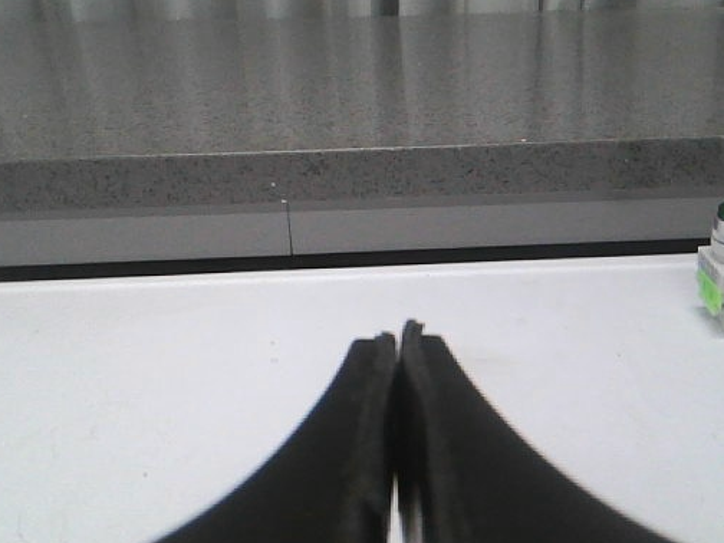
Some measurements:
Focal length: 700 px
Query: Please verify whether the lens is less than 1000 millimeters from the spot at (125,188). Answer yes or no.
Result: Yes.
Query: Which one is closer up, the spot at (187,312) or the spot at (618,497)?
Result: In the depth comparison of the spot at (187,312) and the spot at (618,497), the closer one is the spot at (618,497).
Query: From the camera's point of view, which is nearer: the spot at (708,7) or the spot at (282,155)?
Result: In the comparison between the spot at (708,7) and the spot at (282,155), the closer to the camera is the spot at (282,155).
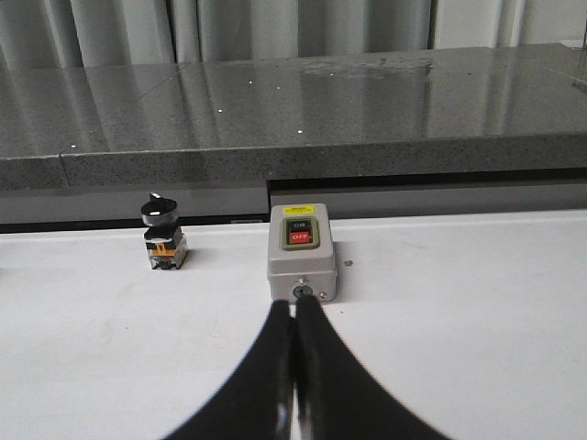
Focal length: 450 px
Query: Please verify whether the lens is less than 200 millimeters from the spot at (555,307). Answer yes or no.
Result: No.
Query: Which one is closer up, the spot at (526,424) or the spot at (432,189)?
Result: In the depth comparison of the spot at (526,424) and the spot at (432,189), the closer one is the spot at (526,424).
Query: From the camera's point of view, which is nearer: the spot at (467,220) or the spot at (315,236)?
Result: In the comparison between the spot at (467,220) and the spot at (315,236), the closer to the camera is the spot at (315,236).
